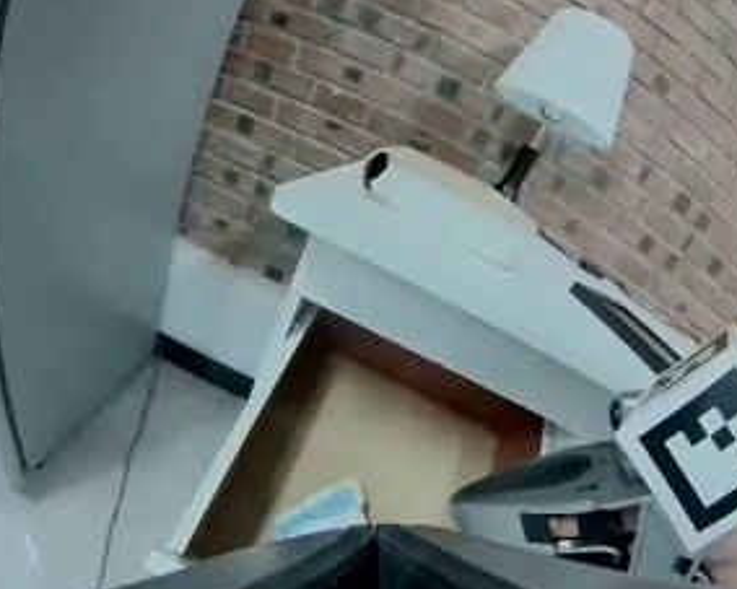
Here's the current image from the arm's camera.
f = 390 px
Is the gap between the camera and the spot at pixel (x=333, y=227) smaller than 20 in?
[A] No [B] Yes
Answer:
B
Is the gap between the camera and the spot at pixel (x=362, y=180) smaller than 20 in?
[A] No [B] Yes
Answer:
B
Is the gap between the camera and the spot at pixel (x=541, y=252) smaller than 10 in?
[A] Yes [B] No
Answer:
B
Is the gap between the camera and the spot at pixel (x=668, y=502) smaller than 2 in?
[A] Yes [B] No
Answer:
B
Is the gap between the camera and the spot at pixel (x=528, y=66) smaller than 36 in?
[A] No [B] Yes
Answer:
B
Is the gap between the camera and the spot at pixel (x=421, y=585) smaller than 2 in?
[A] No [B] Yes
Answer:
A
